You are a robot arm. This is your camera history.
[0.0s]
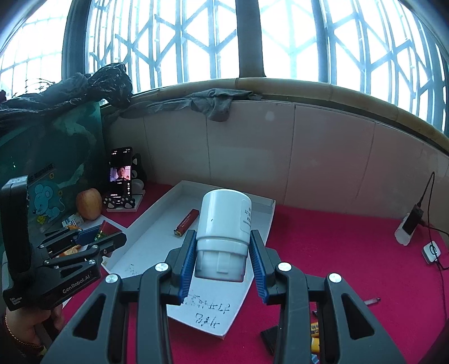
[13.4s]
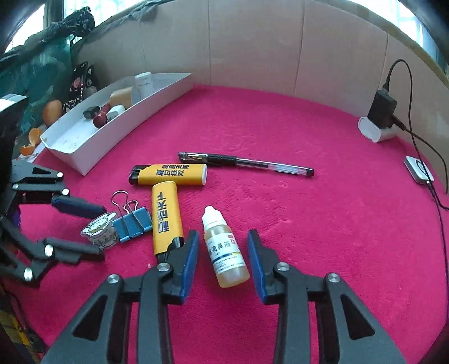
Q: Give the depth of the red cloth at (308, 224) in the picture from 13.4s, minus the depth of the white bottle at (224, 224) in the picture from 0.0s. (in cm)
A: 3 cm.
